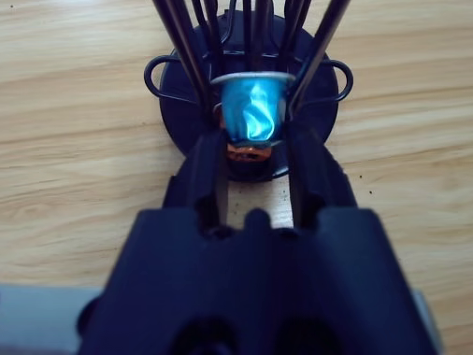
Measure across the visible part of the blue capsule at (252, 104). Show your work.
True span ≈ 2.7 cm
Opposite edges: (252, 72), (252, 145)
Apparent span = 145 - 72 = 73 px
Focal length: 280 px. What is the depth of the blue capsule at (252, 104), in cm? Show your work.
Distance = focal length · true span / apparent span = 280 · 2.7 / 73 = 10.4 cm
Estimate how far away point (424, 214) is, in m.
0.169
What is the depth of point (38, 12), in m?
0.184
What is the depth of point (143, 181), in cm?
16.6
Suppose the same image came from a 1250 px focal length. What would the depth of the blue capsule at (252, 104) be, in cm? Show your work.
Distance = focal length · true span / apparent span = 1250 · 2.7 / 73 = 46.2 cm
